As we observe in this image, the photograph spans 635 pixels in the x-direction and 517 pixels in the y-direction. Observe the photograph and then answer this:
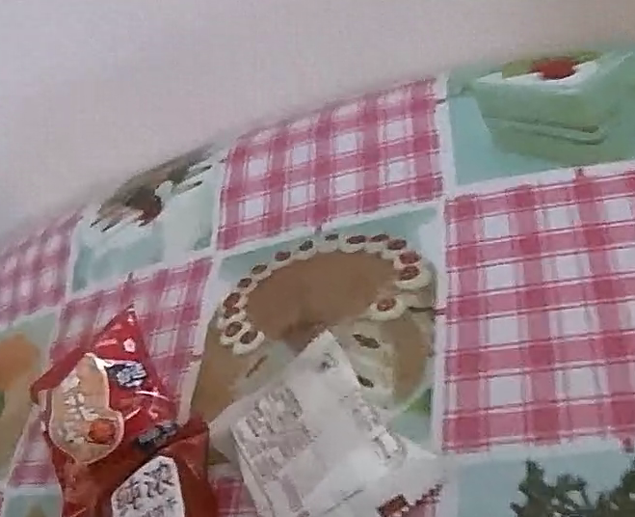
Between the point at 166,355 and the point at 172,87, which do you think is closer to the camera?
the point at 166,355

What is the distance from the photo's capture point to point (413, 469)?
0.173 metres

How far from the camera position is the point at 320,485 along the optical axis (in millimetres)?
175

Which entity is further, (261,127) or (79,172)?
(79,172)

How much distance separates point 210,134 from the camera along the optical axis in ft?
1.359

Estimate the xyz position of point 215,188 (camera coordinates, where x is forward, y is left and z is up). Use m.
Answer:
(0.335, 0.058, 0.041)

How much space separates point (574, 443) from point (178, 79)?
1.106 feet

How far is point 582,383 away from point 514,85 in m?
0.166

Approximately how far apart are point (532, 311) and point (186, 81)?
0.937ft

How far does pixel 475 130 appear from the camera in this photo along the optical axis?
0.908ft

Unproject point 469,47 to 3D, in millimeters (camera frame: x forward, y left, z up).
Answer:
(332, -84, 130)

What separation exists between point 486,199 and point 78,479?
0.693 feet

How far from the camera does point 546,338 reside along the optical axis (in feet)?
0.646

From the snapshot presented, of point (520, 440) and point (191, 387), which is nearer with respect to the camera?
point (520, 440)

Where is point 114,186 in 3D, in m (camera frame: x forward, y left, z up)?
(0.401, 0.142, 0.056)

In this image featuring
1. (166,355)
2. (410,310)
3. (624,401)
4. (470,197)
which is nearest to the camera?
(624,401)

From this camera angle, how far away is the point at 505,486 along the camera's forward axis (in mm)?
166

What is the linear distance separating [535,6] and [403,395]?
24.0cm

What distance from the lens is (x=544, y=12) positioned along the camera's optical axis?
1.002ft

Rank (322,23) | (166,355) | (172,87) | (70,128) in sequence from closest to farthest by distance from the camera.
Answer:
(166,355) < (322,23) < (172,87) < (70,128)

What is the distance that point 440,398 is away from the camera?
7.82 inches

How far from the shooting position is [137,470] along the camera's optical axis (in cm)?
20.9

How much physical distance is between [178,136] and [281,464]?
295 mm
